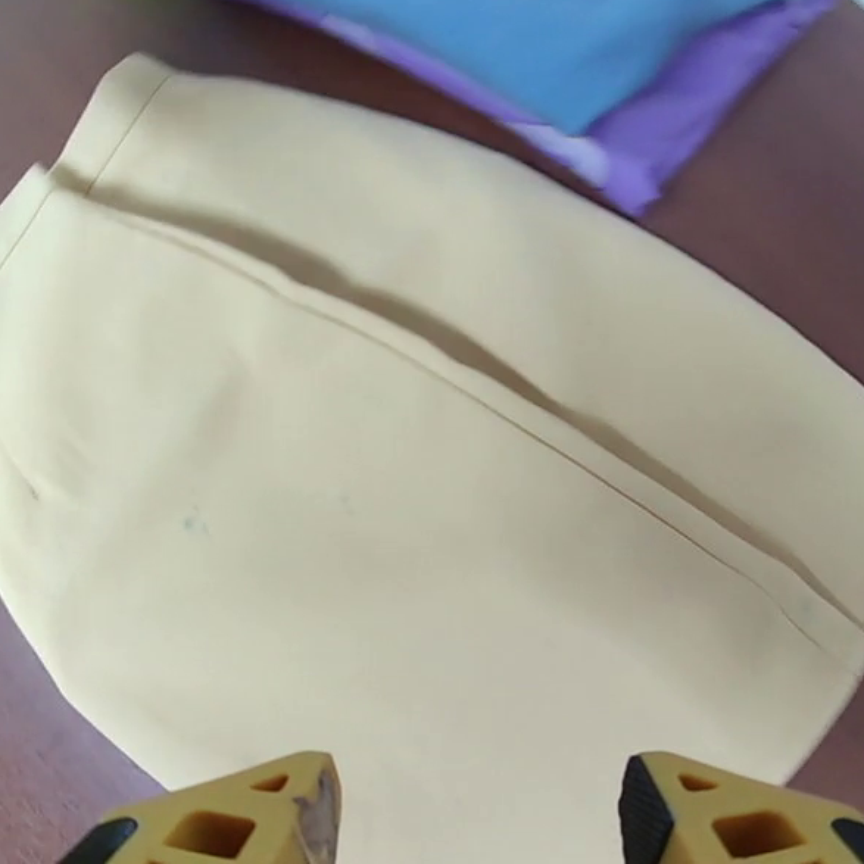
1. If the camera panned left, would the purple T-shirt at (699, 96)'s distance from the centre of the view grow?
yes
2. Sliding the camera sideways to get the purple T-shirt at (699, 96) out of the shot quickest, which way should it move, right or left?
left
